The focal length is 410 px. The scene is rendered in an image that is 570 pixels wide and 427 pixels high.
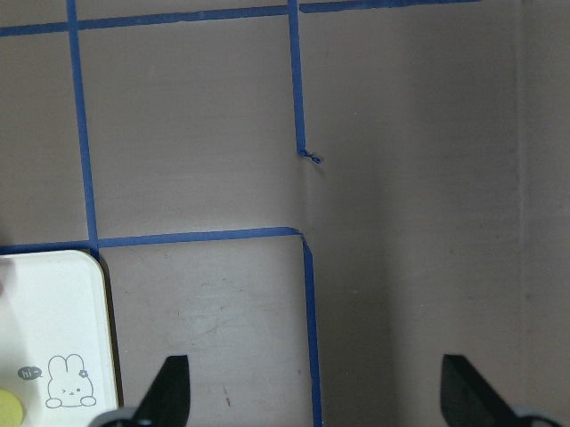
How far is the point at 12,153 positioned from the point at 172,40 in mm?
220

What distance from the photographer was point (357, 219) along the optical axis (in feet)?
1.514

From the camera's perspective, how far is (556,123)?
0.451 metres

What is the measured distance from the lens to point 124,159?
0.460 m

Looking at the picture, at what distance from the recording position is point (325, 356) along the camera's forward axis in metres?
0.474

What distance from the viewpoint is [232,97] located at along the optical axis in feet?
1.488

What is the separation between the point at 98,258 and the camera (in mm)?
469

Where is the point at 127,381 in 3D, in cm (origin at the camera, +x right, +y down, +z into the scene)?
(-18.5, 19.3, 47.9)

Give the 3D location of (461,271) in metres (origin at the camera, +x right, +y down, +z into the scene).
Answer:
(0.196, 0.064, 0.465)

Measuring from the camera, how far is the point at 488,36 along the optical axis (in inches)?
17.53

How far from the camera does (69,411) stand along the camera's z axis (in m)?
0.480

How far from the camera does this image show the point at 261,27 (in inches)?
17.62

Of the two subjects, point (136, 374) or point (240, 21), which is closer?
point (240, 21)

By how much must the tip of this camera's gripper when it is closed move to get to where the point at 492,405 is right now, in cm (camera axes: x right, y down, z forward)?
(4.4, -0.5, -4.7)

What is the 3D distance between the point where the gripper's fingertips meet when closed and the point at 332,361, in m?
0.335

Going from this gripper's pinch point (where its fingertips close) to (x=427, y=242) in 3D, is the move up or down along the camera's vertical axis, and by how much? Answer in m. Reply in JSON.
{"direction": "up", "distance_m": 0.027}

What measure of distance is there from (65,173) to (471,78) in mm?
460

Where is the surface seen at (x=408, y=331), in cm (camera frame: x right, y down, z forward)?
(13.8, 13.2, 47.0)

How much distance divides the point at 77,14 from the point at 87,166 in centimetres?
16.6

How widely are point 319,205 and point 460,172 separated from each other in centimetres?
16.0

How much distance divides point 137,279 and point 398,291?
0.972 feet

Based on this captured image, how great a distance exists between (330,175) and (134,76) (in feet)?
0.794

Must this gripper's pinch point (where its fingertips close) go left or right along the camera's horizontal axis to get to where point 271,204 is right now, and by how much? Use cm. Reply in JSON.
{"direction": "left", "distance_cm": 3.0}

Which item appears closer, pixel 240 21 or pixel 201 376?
pixel 240 21
